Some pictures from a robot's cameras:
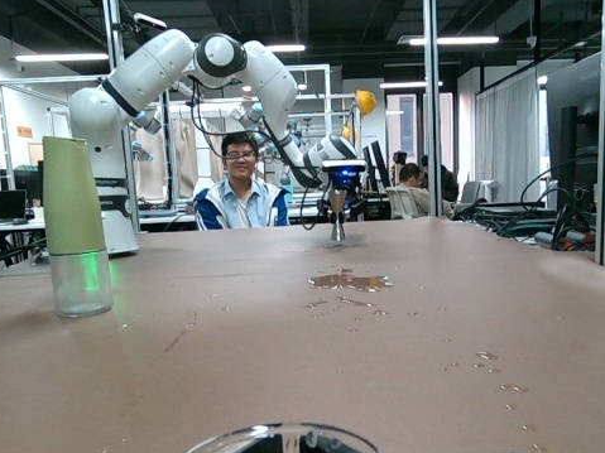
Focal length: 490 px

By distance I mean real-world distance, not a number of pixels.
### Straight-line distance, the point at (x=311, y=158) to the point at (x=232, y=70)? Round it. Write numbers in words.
Eleven inches.

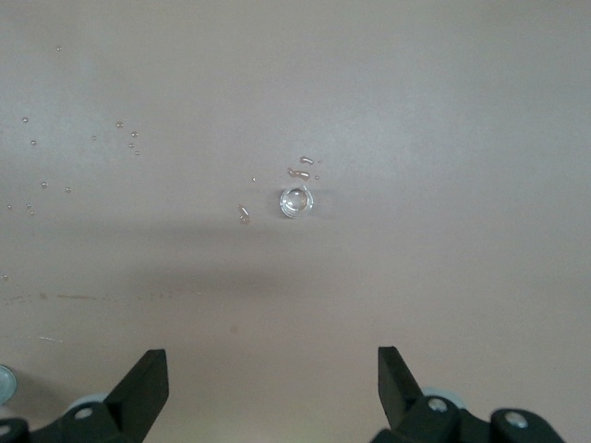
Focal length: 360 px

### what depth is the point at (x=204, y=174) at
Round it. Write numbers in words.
Twenty-four inches.

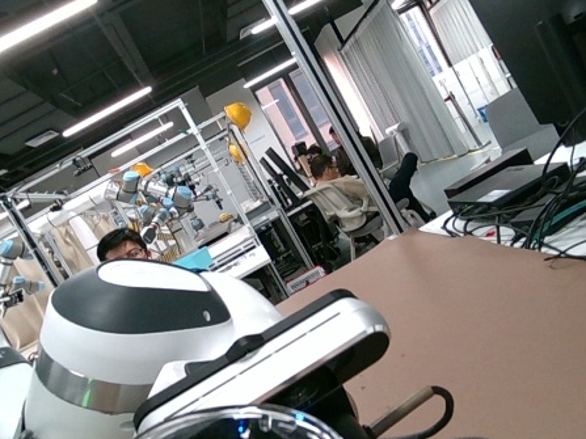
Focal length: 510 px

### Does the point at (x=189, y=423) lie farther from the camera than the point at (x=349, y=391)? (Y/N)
N.

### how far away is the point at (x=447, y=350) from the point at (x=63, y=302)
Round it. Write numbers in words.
Twenty-one inches.

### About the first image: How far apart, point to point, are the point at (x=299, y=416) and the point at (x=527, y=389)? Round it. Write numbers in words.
Seven inches.

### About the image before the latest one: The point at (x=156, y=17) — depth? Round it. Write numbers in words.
Twenty-two inches.

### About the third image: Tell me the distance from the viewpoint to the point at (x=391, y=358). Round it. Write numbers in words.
Twenty-nine inches.

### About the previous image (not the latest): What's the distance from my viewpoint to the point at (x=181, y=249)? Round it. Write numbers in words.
Twenty-four inches.

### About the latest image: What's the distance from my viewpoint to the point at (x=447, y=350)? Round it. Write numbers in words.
Twenty-six inches.

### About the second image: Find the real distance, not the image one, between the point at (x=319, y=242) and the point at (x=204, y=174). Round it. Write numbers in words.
Nine inches.

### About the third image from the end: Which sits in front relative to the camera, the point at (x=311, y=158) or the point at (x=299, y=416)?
The point at (x=299, y=416).

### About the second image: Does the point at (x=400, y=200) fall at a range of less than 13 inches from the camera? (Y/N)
N.

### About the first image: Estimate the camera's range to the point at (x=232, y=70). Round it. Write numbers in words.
Forty-seven inches.

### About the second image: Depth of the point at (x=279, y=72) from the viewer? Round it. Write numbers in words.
Twenty-three inches.

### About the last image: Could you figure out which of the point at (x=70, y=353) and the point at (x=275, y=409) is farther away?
The point at (x=70, y=353).

